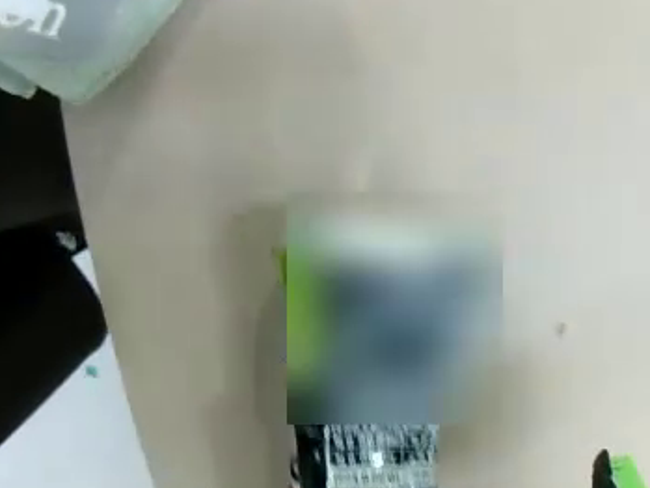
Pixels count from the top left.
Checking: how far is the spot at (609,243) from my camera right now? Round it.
I'd estimate 0.19 metres.
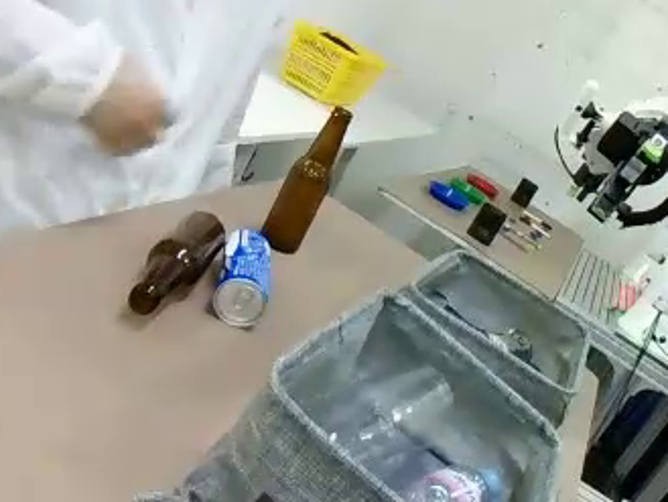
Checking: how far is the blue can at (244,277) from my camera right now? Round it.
I'd estimate 0.71 metres.
